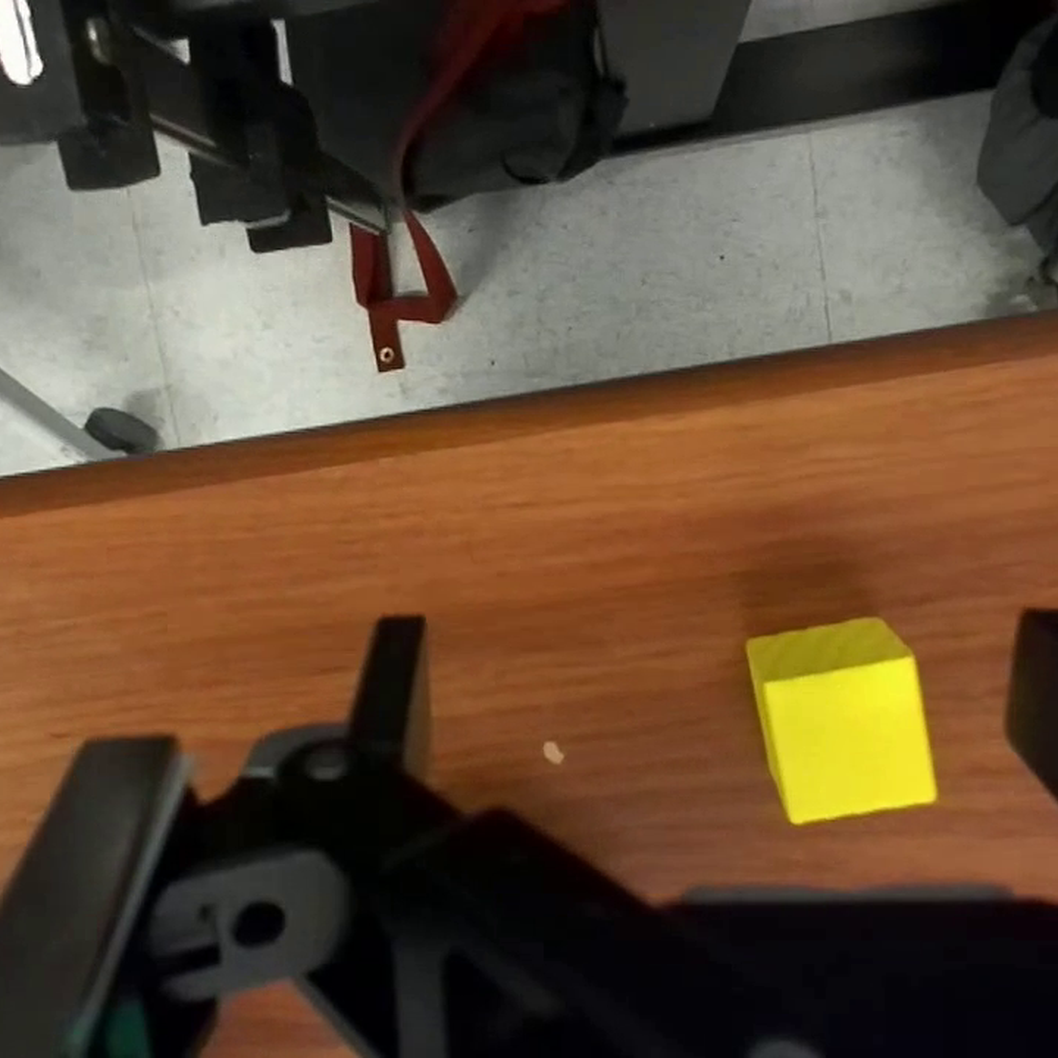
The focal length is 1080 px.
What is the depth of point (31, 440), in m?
0.910
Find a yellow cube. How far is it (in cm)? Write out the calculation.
Location: (853, 736)
Opposite edges: (825, 625), (860, 816)
Apparent size = √((860 − 825)² + (816 − 625)²) = 194 px
Real size ≈ 3.9 cm
Depth = focal length × real size ÷ apparent size = 1080 × 3.9 ÷ 194 = 21.7 cm
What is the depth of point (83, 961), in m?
0.085
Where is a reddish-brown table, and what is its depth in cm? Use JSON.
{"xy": [560, 545], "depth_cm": 23.7}
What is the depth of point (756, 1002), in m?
0.074
